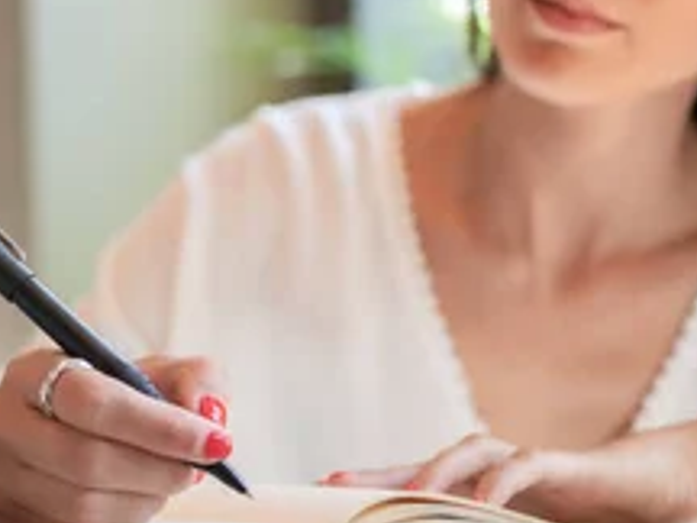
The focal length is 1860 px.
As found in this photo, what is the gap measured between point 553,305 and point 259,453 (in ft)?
0.93

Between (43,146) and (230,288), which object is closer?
(230,288)

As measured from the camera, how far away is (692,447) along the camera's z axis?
119 cm

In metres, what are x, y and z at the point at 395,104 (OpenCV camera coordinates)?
(0.05, -0.15, 1.82)

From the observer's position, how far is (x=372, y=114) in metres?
1.79

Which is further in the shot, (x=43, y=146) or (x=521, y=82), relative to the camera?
(x=43, y=146)

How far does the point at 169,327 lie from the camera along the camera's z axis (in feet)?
5.35

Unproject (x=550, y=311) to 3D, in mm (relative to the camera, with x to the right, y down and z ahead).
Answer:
(173, 43, 1620)

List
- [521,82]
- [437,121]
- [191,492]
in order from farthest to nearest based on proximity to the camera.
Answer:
[437,121] → [521,82] → [191,492]

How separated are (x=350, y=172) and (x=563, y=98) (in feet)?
0.93

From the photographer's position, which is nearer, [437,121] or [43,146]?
[437,121]

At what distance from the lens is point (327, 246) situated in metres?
1.67

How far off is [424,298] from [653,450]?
49 cm

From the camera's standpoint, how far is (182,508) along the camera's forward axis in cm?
101

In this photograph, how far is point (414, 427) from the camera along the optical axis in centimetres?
158

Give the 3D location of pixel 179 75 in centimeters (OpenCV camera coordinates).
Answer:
(-33, -36, 356)

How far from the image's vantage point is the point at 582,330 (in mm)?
1601

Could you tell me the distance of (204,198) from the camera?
169 cm

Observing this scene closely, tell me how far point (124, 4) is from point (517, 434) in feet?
7.16

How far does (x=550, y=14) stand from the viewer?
1.48 meters

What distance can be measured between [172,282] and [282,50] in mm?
1816

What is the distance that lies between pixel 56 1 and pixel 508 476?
8.75 ft

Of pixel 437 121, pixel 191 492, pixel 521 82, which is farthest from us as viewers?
pixel 437 121
